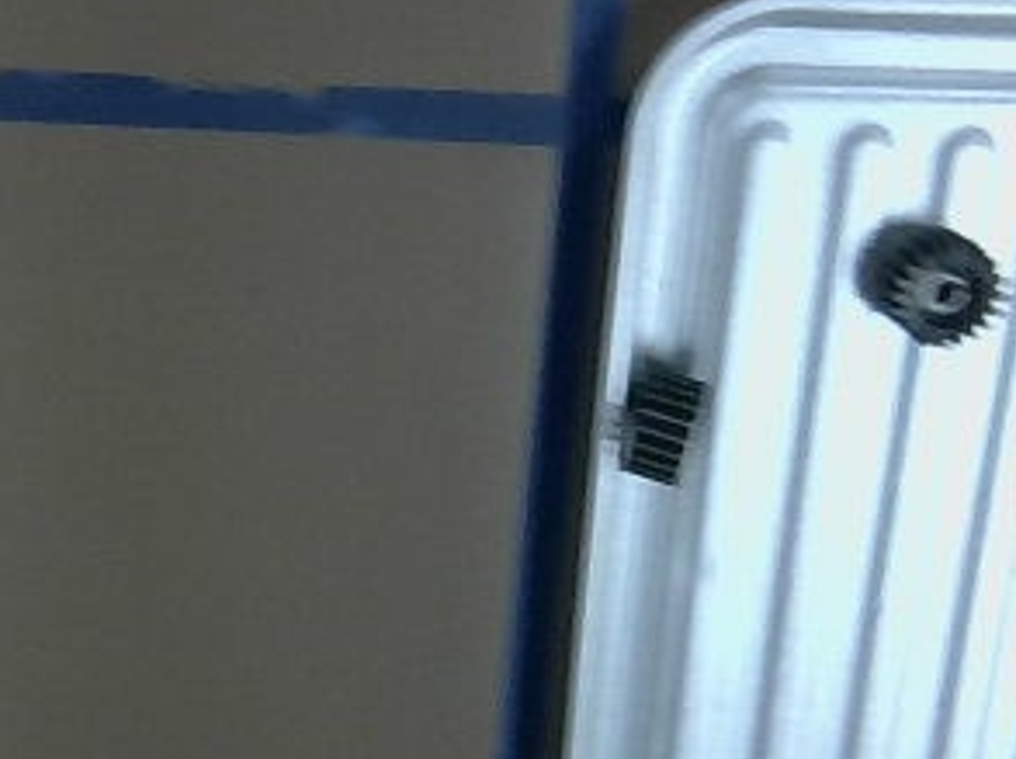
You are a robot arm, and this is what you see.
Operator: Planning a pinch grasp on the gear at (920, 275): how wide is it? Give it in metres. No need to be exact. Just the number.
Robot: 0.03
